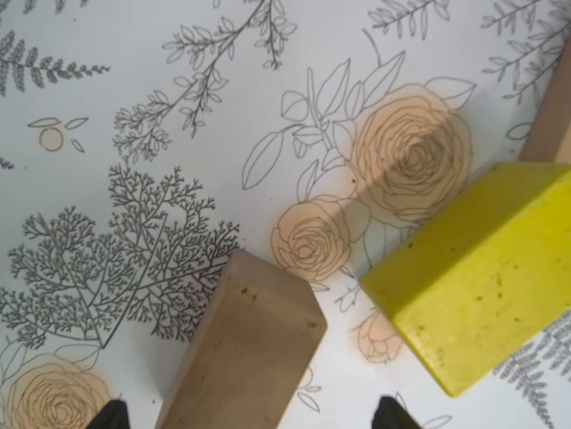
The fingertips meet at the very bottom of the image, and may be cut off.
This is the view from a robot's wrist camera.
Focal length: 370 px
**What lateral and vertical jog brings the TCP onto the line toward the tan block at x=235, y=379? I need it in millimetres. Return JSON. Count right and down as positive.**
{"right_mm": -3, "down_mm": -1}

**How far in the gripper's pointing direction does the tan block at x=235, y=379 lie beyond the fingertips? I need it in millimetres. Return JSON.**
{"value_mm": 9}

